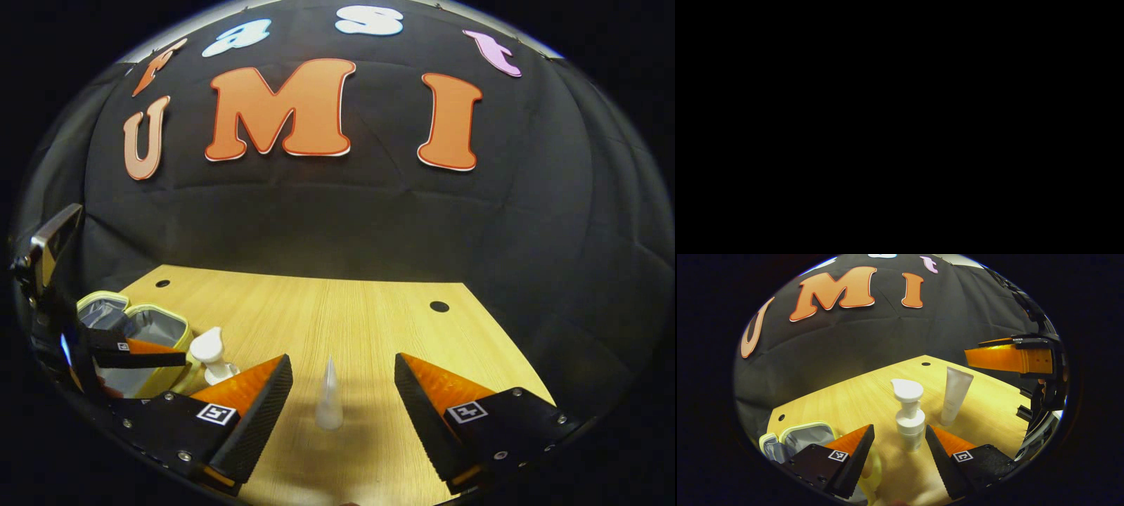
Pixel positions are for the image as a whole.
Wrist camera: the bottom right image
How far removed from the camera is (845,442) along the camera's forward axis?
8.9cm

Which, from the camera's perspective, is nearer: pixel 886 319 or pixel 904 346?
pixel 886 319

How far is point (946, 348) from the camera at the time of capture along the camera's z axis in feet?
2.24

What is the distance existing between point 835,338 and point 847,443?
0.50 m

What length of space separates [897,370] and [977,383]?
0.42 meters

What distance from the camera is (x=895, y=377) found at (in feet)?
1.79

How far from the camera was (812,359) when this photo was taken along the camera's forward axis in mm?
386

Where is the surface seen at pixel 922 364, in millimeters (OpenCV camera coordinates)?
(135, -119, 668)

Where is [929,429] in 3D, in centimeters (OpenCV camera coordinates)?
(3.9, 7.3, 13.5)

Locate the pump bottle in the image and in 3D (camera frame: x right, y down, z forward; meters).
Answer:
[909,418], at (0.013, 0.059, 0.148)

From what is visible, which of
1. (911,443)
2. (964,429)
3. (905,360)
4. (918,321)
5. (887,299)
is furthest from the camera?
(905,360)

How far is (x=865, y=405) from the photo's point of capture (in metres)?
0.39

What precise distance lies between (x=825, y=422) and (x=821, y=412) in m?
0.19

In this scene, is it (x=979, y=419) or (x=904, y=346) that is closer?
(x=979, y=419)

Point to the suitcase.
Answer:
[805, 434]

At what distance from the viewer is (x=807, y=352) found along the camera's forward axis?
1.147 feet

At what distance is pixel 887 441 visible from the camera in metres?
0.24

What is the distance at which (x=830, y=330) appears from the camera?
376 millimetres

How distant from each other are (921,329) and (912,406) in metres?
0.63
